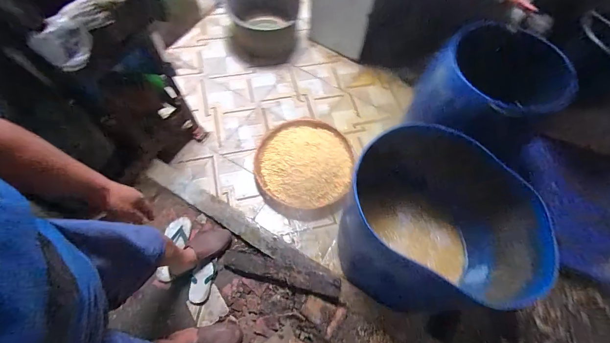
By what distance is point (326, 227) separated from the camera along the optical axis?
4.868ft

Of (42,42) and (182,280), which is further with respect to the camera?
(182,280)

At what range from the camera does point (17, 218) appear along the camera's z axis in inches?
9.97

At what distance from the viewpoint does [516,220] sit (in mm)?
1139

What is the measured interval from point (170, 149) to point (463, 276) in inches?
59.52

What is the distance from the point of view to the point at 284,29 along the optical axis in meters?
1.712

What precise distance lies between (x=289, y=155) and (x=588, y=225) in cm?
152.0

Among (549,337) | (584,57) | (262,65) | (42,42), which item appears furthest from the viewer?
(262,65)

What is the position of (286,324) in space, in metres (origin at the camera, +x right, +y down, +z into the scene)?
(-0.072, 0.596, 1.135)

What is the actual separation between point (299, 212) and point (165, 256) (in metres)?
0.697

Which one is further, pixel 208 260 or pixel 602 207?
pixel 602 207

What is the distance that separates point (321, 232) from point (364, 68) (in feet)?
3.908

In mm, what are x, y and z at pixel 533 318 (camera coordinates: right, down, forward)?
(950, 609, 1206)

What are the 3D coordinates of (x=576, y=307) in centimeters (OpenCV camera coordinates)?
(108.4, 54.2, 115.8)

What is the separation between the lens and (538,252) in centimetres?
106.3

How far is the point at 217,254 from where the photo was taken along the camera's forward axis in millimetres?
1265

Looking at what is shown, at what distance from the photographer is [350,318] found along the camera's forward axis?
1.169 metres

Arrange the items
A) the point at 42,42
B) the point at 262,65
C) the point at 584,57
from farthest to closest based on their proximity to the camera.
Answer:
the point at 262,65 > the point at 584,57 > the point at 42,42

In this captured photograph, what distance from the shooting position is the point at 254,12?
1.977 m

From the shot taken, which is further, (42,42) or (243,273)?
(243,273)

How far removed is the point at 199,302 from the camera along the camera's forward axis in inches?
47.28

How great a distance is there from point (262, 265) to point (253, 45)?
1.389 meters

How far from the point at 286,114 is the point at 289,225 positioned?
715 millimetres
